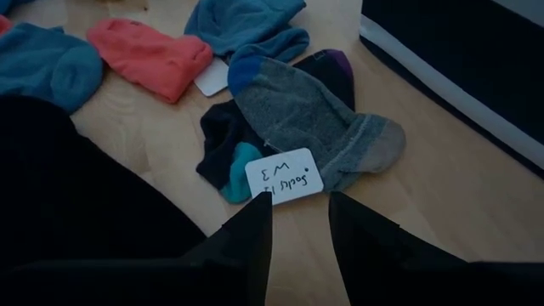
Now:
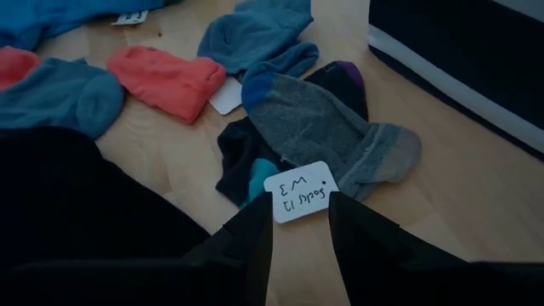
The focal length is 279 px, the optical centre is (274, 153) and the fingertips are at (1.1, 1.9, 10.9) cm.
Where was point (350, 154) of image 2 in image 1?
[335, 143]
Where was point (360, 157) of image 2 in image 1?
[345, 146]
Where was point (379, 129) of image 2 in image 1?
[365, 120]
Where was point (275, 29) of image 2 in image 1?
[266, 11]
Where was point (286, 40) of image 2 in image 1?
[276, 23]
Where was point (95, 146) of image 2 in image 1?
[70, 120]
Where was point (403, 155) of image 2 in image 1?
[387, 147]
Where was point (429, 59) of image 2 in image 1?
[419, 54]
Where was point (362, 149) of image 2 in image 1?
[347, 138]
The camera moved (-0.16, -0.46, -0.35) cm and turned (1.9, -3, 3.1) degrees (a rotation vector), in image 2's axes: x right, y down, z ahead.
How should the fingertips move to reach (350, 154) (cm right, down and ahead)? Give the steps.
In image 1: (335, 143)
Lens distortion: small
Corrected for the turn = (335, 143) rotated by (-1.9, 3, -3.1) degrees = (350, 148)
Disparity in y = 148 - 154 = -6 px, too small to triangulate
Depth ≈ 21.3 cm
Right of the camera = (x - centre x) · depth / focal length = (350 - 274) · 21.3 / 279 = 5.8 cm
Down from the camera = (y - centre y) · depth / focal length = (154 - 153) · 21.3 / 279 = 0.1 cm
From the fingertips = (right, down, depth) - fingertips = (5.8, 0.1, 21.3) - (1.1, 1.9, 10.9) = (4.7, -1.8, 10.4) cm
Between the fingers? no
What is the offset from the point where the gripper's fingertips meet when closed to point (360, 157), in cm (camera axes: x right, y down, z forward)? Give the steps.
In image 1: (345, 146)
Lens distortion: small
Corrected for the turn = (345, 146) rotated by (-1.9, 3, -3.1) degrees = (360, 151)
Disparity in y = 151 - 157 = -6 px, too small to triangulate
Depth ≈ 20.8 cm
Right of the camera = (x - centre x) · depth / focal length = (360 - 274) · 20.8 / 279 = 6.4 cm
Down from the camera = (y - centre y) · depth / focal length = (157 - 153) · 20.8 / 279 = 0.3 cm
From the fingertips = (right, down, depth) - fingertips = (6.4, 0.3, 20.8) - (1.1, 1.9, 10.9) = (5.3, -1.6, 9.9) cm
Between the fingers? no
